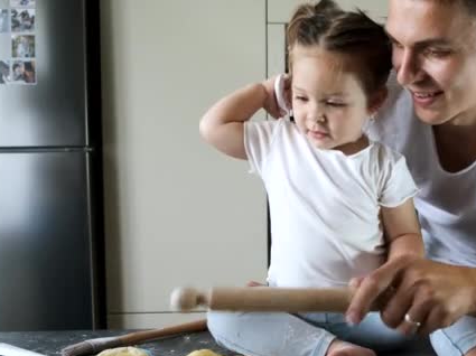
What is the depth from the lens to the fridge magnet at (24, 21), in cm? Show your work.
Edges: (10, 20), (34, 20)
Actual size across the line of sight ≈ 7.3 cm
Size in pixels = 34 - 10 = 24 px
Focal length ≈ 670 px
Distance = focal length * actual size / size in pixels = 670 * 7.3 / 24 = 203.8 cm
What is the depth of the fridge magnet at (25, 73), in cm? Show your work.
Edges: (10, 72), (35, 72)
Actual size across the line of sight ≈ 7.5 cm
Size in pixels = 35 - 10 = 25 px
Distance = focal length * actual size / size in pixels = 670 * 7.5 / 25 = 201.0 cm
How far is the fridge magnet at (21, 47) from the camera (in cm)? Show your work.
Edges: (11, 46), (35, 46)
Actual size across the line of sight ≈ 7.2 cm
Size in pixels = 35 - 11 = 24 px
Distance = focal length * actual size / size in pixels = 670 * 7.2 / 24 = 201.0 cm
